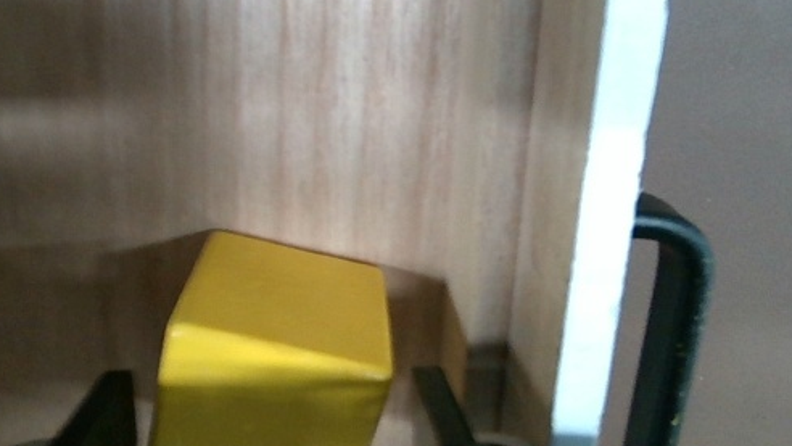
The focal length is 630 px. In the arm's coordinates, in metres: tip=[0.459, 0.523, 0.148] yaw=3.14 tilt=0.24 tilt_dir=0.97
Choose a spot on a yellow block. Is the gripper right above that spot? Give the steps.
Yellow block: at (274, 369)
Where the gripper would land: (275, 390)
Gap right in the image: about 0.006 m
Gap up in the image: about 0.026 m
Image right, in the arm's axes = (cos(yaw), sin(yaw)) = (cos(3.14), sin(3.14)) = (-1.000, 0.002)
Image up, in the arm's axes = (-sin(yaw), cos(yaw)) = (-0.002, -1.000)
Move = gap right * image right + gap up * image up = 0.006 * (-1.000, 0.002) + 0.026 * (-0.002, -1.000) = (-0.006, -0.026) m
Target = tip + move = (0.459, 0.523) + (-0.006, -0.026) = (0.453, 0.497) m
Length of the move = sqrt((-0.006)^2 + (-0.026)^2) = 0.027 m
Lined up (within 0.02 m)? 0.027 >= 0.02, so no
